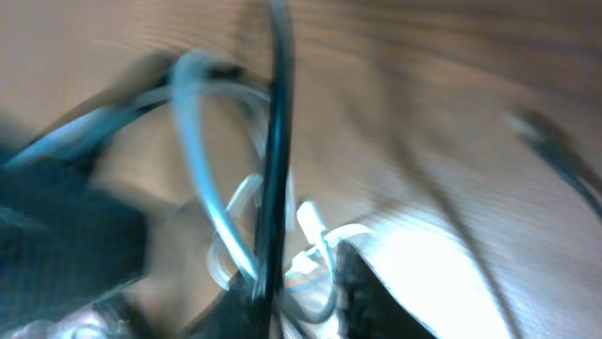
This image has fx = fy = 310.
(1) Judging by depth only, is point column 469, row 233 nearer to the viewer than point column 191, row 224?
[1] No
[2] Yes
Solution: 2
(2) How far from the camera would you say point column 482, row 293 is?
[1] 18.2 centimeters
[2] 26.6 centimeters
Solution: 1
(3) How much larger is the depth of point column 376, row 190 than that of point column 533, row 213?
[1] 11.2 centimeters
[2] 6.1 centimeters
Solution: 2
